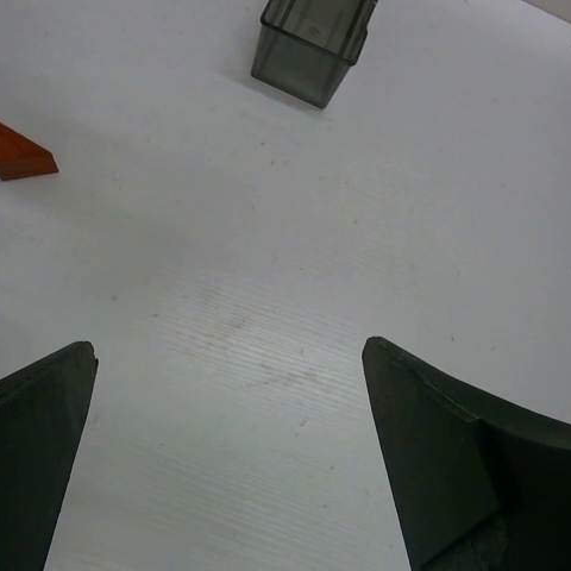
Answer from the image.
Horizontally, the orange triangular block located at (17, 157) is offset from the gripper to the left.
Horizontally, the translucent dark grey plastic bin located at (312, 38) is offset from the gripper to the right.
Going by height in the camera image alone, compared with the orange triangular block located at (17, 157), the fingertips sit lower.
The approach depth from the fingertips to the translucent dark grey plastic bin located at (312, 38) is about 28.9 centimetres.
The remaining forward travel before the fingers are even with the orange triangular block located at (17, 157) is 19.7 centimetres.
